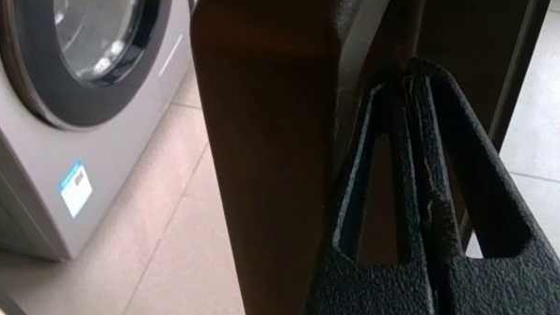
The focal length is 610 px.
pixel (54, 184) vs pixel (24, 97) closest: pixel (24, 97)
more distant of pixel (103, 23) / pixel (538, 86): pixel (538, 86)
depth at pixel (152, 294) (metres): 1.21
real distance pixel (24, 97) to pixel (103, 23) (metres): 0.24
